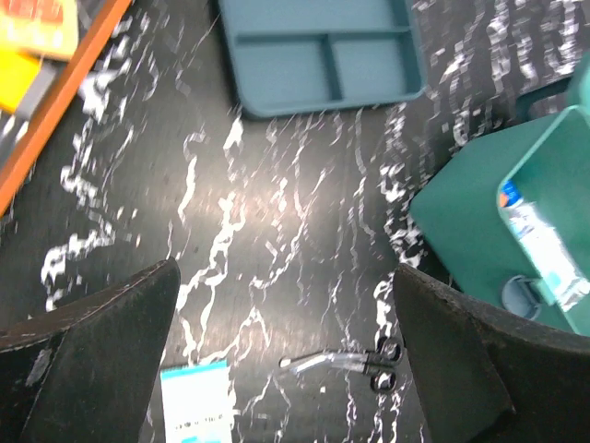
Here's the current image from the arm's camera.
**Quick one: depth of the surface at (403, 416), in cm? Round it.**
Close to 41 centimetres.

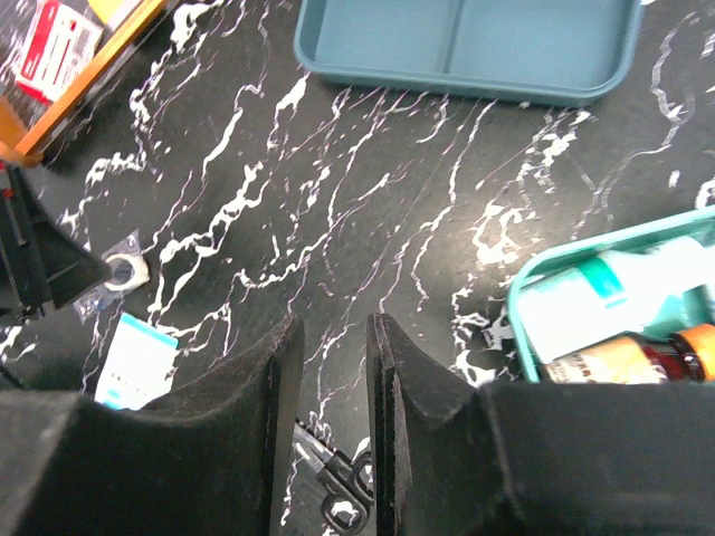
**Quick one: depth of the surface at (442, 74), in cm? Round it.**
Close to 28 centimetres.

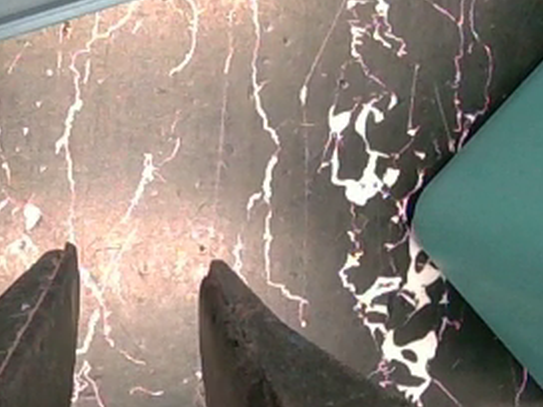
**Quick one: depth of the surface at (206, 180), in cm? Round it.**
Close to 30 centimetres.

